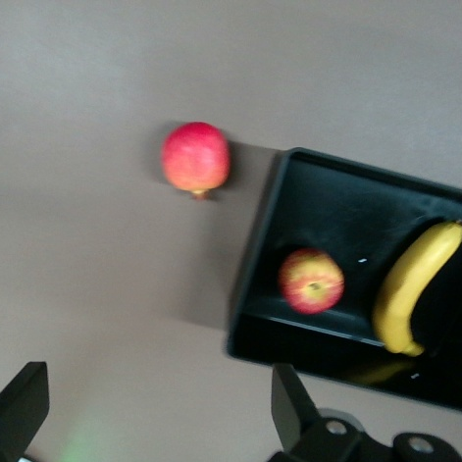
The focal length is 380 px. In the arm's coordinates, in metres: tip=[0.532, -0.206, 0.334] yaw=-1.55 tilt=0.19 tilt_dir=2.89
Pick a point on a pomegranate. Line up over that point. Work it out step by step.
Pomegranate: pixel (194, 154)
Going straight down, the gripper lands at: (188, 218)
Error right in the picture: about 0.010 m
Error up in the picture: about 0.084 m
Picture right, in the arm's axes = (cos(yaw), sin(yaw)) = (cos(-1.55), sin(-1.55)) = (0.021, -1.000)
Picture up, in the arm's axes = (-sin(yaw), cos(yaw)) = (1.000, 0.021)
Move = error right * picture right + error up * picture up = 0.010 * (0.021, -1.000) + 0.084 * (1.000, 0.021) = (0.084, -0.008) m
Target = tip + move = (0.532, -0.206) + (0.084, -0.008) = (0.616, -0.214) m
Length of the move = sqrt(0.084^2 + (-0.008)^2) = 0.084 m
Lined up to begin with (within 0.02 m)? 0.084 >= 0.02, so no
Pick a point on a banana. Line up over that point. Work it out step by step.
Banana: pixel (421, 262)
Going straight down, the gripper lands at: (188, 218)
Error right in the picture: about 0.278 m
Error up in the picture: about -0.046 m
Picture right, in the arm's axes = (cos(yaw), sin(yaw)) = (cos(-1.55), sin(-1.55)) = (0.021, -1.000)
Picture up, in the arm's axes = (-sin(yaw), cos(yaw)) = (1.000, 0.021)
Move = error right * picture right + error up * picture up = 0.278 * (0.021, -1.000) + (-0.046) * (1.000, 0.021) = (-0.040, -0.279) m
Target = tip + move = (0.532, -0.206) + (-0.040, -0.279) = (0.492, -0.485) m
Length of the move = sqrt((-0.040)^2 + (-0.279)^2) = 0.282 m
Lined up to begin with (within 0.02 m)? 0.282 >= 0.02, so no
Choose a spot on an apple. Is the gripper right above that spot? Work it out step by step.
Apple: pixel (310, 277)
Going straight down, the gripper lands at: (188, 218)
Error right in the picture: about 0.140 m
Error up in the picture: about -0.054 m
Picture right, in the arm's axes = (cos(yaw), sin(yaw)) = (cos(-1.55), sin(-1.55)) = (0.021, -1.000)
Picture up, in the arm's axes = (-sin(yaw), cos(yaw)) = (1.000, 0.021)
Move = error right * picture right + error up * picture up = 0.140 * (0.021, -1.000) + (-0.054) * (1.000, 0.021) = (-0.051, -0.141) m
Target = tip + move = (0.532, -0.206) + (-0.051, -0.141) = (0.481, -0.347) m
Length of the move = sqrt((-0.051)^2 + (-0.141)^2) = 0.150 m
Lined up (within 0.02 m)? 0.150 >= 0.02, so no
